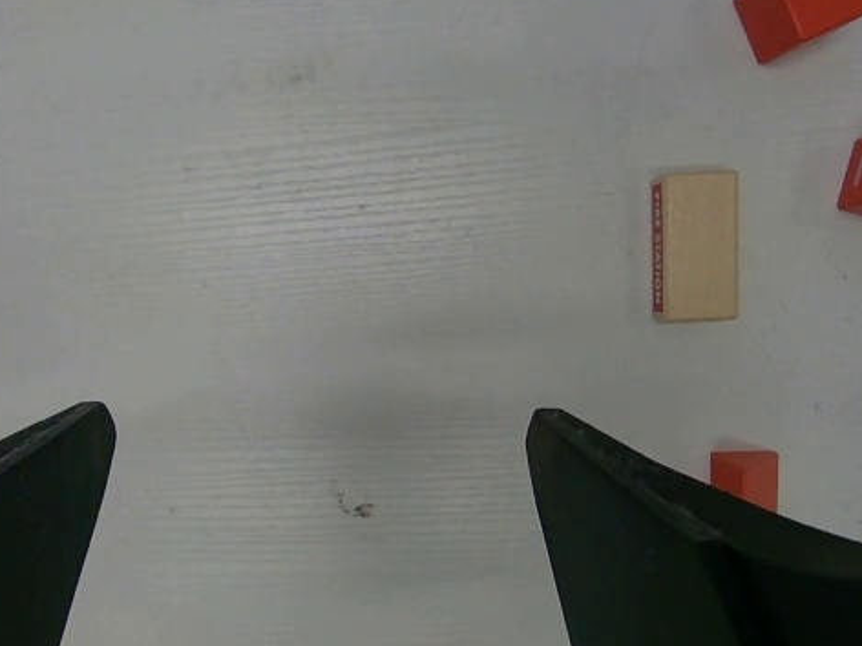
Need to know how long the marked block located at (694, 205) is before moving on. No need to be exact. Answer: 0.06 metres.
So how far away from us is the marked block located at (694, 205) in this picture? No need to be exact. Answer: 0.28 metres.
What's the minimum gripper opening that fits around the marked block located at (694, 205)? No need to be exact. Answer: 0.03 metres.
